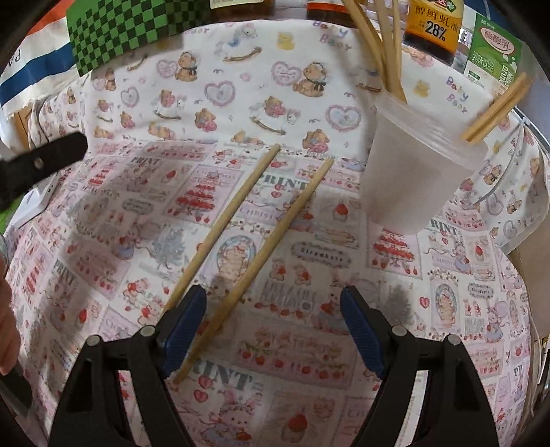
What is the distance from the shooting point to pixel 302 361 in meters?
0.107

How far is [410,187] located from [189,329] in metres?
0.161

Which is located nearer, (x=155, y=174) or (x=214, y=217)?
(x=214, y=217)

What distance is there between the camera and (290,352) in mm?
110

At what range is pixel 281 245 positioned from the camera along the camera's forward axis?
0.505 ft

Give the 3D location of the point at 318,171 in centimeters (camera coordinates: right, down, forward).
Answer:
(4.5, -6.2, 20.6)

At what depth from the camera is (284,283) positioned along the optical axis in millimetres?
137

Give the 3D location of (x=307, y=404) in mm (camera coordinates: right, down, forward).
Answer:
(20, 100, 91)

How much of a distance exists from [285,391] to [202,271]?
0.097 metres

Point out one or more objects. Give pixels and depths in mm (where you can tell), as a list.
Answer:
- green drink carton (491,51)
- printed tablecloth (308,343): 114 mm
- translucent plastic cup (413,179): 117 mm

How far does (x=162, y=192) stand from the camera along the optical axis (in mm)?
185

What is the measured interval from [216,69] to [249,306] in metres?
0.218

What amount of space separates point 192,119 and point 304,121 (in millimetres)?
135

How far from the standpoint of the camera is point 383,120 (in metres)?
0.114

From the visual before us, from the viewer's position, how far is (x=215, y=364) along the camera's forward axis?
10.4 centimetres

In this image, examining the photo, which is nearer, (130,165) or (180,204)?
(180,204)

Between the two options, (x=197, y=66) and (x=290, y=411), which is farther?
(x=197, y=66)

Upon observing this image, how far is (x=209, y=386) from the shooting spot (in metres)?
0.095
